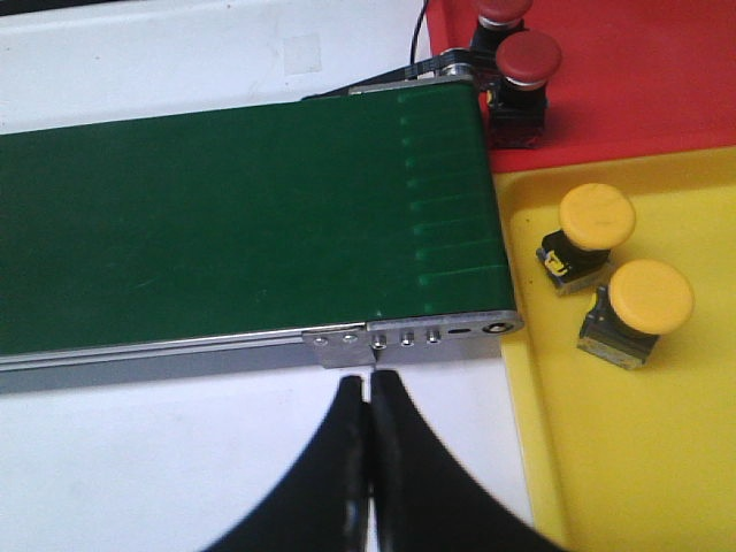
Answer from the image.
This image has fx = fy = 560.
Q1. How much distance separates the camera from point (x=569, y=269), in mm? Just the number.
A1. 322

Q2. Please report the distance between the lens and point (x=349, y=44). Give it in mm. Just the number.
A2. 460

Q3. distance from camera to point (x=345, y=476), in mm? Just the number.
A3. 76

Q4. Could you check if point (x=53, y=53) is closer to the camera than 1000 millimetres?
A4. Yep

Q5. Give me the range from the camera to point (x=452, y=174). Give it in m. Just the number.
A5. 0.319

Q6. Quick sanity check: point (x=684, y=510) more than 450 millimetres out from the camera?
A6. Nope

